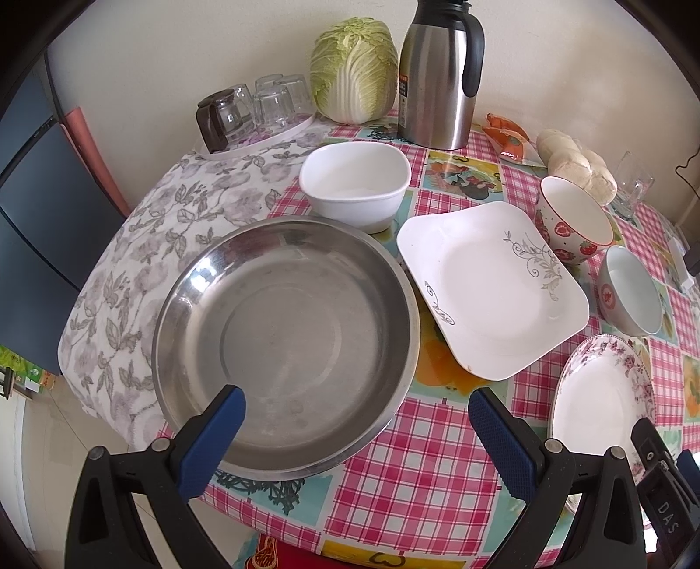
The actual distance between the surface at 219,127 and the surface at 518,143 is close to 51.5 cm.
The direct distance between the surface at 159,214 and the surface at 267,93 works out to 27.5 cm.
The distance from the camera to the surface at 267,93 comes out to 33.5 cm.
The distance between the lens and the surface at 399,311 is 20.6 cm.
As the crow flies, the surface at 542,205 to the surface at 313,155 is 25.5 cm.
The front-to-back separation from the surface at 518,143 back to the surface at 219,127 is 5.3 cm.
